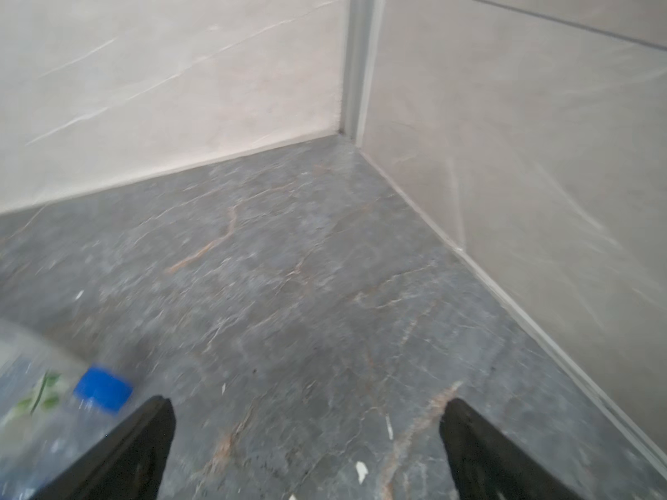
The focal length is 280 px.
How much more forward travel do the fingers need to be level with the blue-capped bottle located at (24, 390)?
6.3 cm
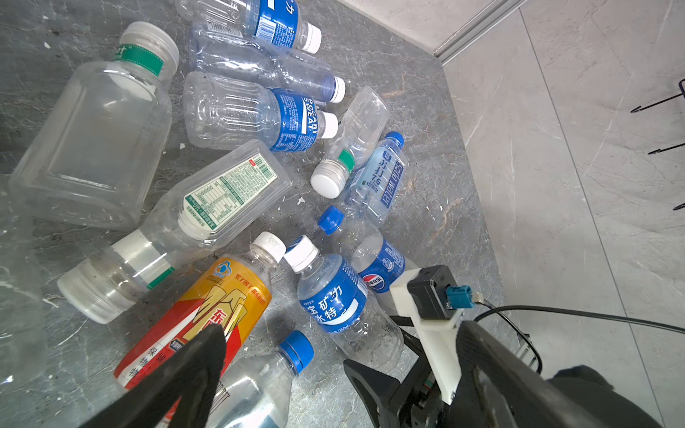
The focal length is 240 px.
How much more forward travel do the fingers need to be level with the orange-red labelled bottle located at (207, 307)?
6.1 cm
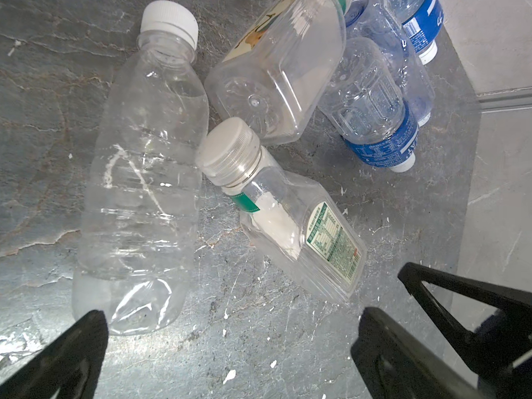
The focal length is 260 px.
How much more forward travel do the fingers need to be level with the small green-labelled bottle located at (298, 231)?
7.9 cm
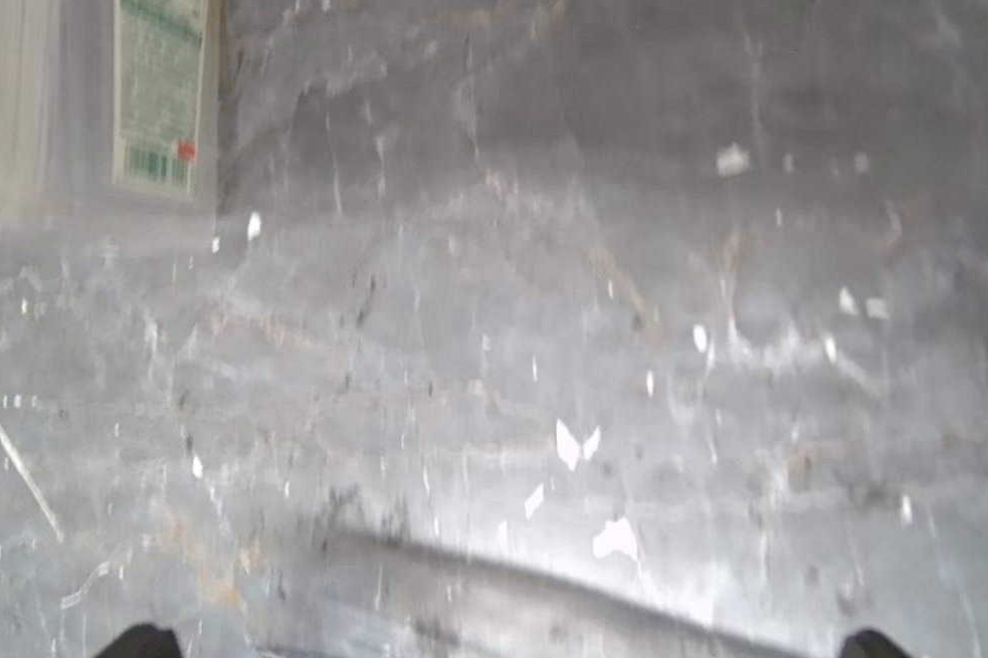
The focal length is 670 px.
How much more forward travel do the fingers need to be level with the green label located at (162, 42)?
11.8 cm
